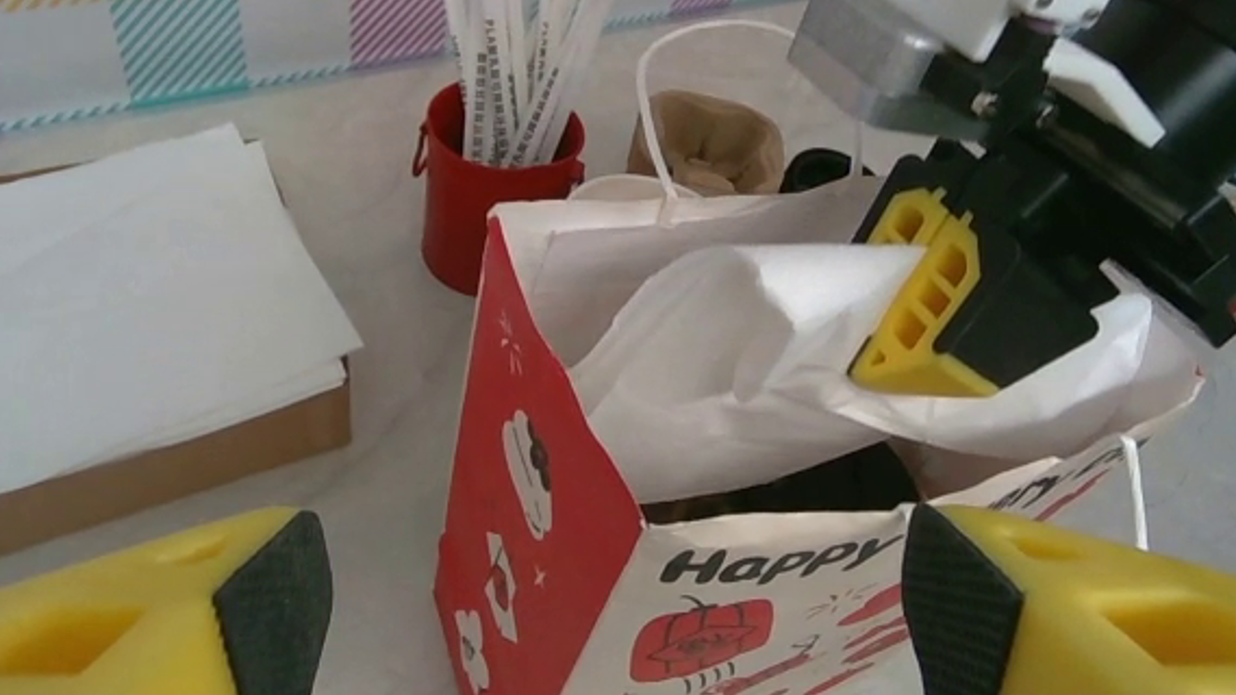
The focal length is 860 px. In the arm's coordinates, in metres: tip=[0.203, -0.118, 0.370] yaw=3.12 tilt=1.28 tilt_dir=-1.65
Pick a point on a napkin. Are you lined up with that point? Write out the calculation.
Napkin: pixel (752, 335)
Where the gripper would land if lowered vertically: below the picture
Offset right in the picture ~ 0.053 m
Offset up in the picture ~ 0.100 m
Picture right, in the arm's axes = (cos(yaw), sin(yaw)) = (cos(3.12), sin(3.12)) = (-1.000, 0.022)
Picture up, in the arm's axes = (-sin(yaw), cos(yaw)) = (-0.022, -1.000)
Move = offset right * picture right + offset up * picture up = 0.053 * (-1.000, 0.022) + 0.100 * (-0.022, -1.000) = (-0.055, -0.099) m
New position = tip + move = (0.203, -0.118) + (-0.055, -0.099) = (0.148, -0.217) m
Distance to move = sqrt((-0.055)**2 + (-0.099)**2) = 0.113 m
Lined up (within 0.02 m)? 0.113 >= 0.02, so no
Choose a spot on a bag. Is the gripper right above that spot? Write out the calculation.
Bag: pixel (646, 596)
Where the gripper would land if lowered vertically: below the picture
Offset right in the picture ~ 0.034 m
Offset up in the picture ~ 0.049 m
Picture right, in the arm's axes = (cos(yaw), sin(yaw)) = (cos(3.12), sin(3.12)) = (-1.000, 0.022)
Picture up, in the arm's axes = (-sin(yaw), cos(yaw)) = (-0.022, -1.000)
Move = offset right * picture right + offset up * picture up = 0.034 * (-1.000, 0.022) + 0.049 * (-0.022, -1.000) = (-0.035, -0.048) m
New position = tip + move = (0.203, -0.118) + (-0.035, -0.048) = (0.168, -0.166) m
Distance to move = sqrt((-0.035)**2 + (-0.048)**2) = 0.059 m
Lined up (within 0.02 m)? 0.059 >= 0.02, so no
